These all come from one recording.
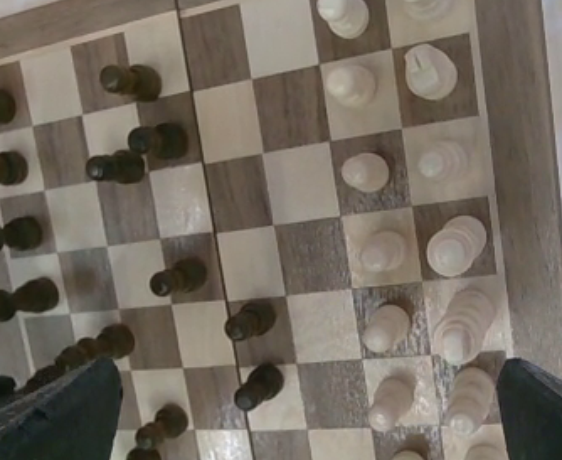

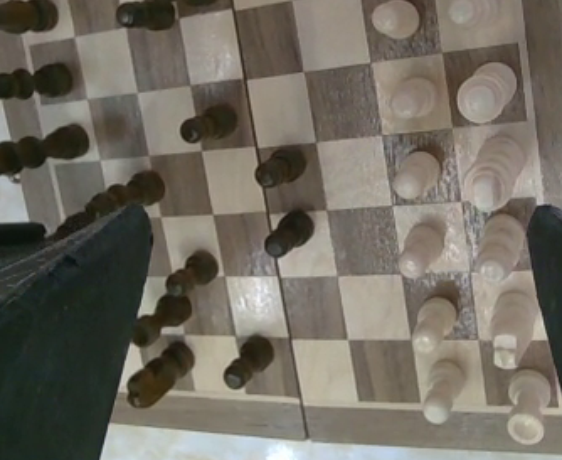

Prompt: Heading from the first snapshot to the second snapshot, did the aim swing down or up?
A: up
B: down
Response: B

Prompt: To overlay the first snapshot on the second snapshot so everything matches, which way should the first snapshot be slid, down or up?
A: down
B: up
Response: B

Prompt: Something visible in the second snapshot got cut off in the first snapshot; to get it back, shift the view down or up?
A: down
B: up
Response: A

